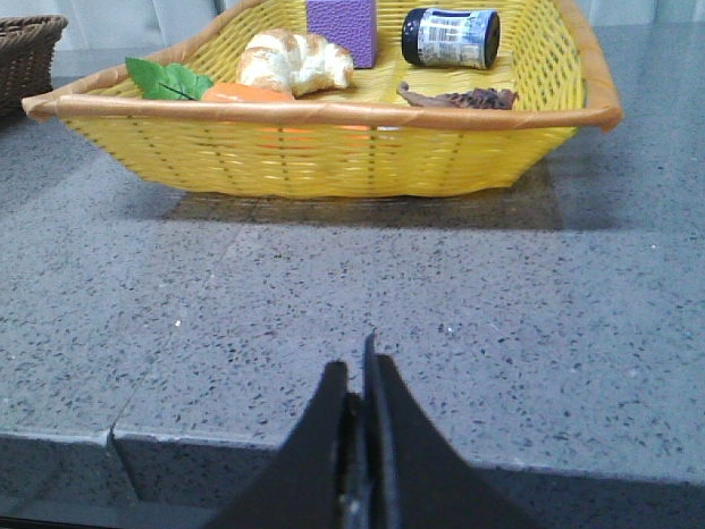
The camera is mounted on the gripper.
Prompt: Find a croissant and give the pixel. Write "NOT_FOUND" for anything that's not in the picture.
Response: (291, 60)

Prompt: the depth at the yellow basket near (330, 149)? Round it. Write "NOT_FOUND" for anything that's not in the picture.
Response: 0.27 m, roughly.

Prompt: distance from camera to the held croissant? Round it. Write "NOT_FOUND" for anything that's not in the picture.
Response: NOT_FOUND

